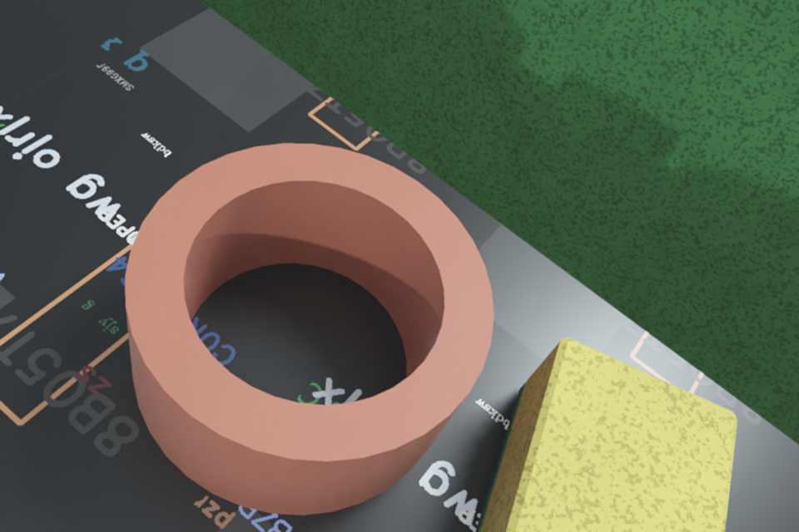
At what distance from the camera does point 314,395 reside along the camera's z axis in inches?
10.39

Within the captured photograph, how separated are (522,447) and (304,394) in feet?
0.24

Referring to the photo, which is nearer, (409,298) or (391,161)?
(409,298)

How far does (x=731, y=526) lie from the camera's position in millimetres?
273

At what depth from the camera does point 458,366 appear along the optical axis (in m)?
0.23

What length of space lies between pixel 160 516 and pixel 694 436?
16.1 centimetres

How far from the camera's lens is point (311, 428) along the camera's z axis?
0.678ft

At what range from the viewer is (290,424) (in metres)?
0.21

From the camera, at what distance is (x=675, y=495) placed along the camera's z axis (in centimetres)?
22.9

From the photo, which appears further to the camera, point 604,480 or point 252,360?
point 252,360

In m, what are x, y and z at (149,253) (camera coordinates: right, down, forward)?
(-0.070, -0.003, 0.224)

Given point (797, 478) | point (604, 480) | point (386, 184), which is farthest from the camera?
point (797, 478)

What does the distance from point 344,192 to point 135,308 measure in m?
0.08

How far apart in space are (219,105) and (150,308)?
0.437 feet

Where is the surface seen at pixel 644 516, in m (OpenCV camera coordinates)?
(0.069, 0.070, 0.224)

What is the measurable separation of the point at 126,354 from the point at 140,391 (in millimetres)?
28

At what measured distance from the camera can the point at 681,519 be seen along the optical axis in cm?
22.6

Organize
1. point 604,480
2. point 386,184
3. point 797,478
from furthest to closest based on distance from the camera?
point 797,478 → point 386,184 → point 604,480

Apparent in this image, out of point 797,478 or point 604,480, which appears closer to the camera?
point 604,480

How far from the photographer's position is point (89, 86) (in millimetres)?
313

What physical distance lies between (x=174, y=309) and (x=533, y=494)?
0.363ft

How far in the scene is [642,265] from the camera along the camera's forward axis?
59.0cm

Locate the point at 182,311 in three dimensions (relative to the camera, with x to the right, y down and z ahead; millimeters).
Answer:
(-59, 12, 216)
